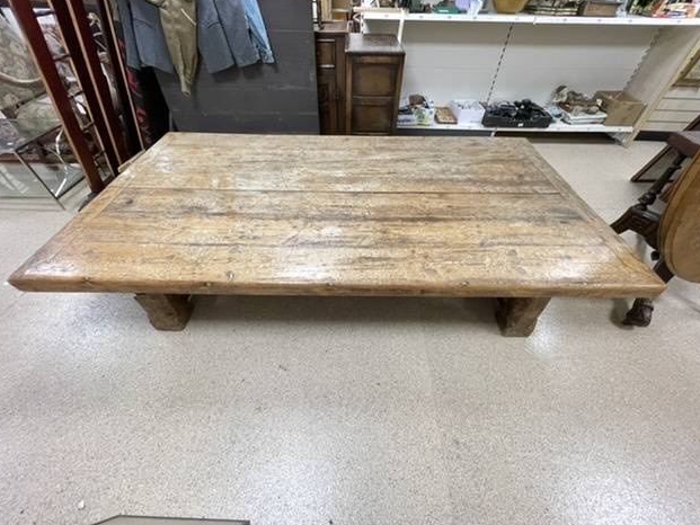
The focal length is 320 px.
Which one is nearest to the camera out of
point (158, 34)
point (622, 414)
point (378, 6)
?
point (622, 414)

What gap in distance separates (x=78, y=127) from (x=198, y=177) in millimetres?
1079

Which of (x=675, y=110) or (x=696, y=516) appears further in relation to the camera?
(x=675, y=110)

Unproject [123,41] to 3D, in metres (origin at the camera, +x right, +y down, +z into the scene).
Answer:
(-1.25, -1.22, 1.78)

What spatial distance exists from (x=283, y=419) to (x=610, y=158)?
3133mm

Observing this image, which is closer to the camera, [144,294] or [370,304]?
[144,294]

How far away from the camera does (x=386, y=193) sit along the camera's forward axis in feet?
4.06

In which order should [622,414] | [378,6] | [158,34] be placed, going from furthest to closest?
[378,6] → [158,34] → [622,414]

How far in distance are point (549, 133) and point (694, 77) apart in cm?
94

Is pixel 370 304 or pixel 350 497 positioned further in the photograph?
pixel 370 304

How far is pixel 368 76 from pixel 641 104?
7.47 feet

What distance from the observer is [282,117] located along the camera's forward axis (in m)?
2.15

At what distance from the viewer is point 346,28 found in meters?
2.02

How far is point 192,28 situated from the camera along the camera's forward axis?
5.68 ft

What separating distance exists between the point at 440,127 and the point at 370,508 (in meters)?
2.57

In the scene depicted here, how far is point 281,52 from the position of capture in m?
1.90

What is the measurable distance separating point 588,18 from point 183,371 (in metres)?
3.11

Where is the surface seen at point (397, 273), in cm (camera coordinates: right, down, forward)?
(14, 3, 92)

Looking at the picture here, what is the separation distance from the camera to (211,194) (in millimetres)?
1203

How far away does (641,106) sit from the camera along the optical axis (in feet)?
8.37

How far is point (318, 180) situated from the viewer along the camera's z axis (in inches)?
50.9

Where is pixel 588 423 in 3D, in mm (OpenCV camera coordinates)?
(809, 543, 1075)

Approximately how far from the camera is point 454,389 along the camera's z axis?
116 centimetres
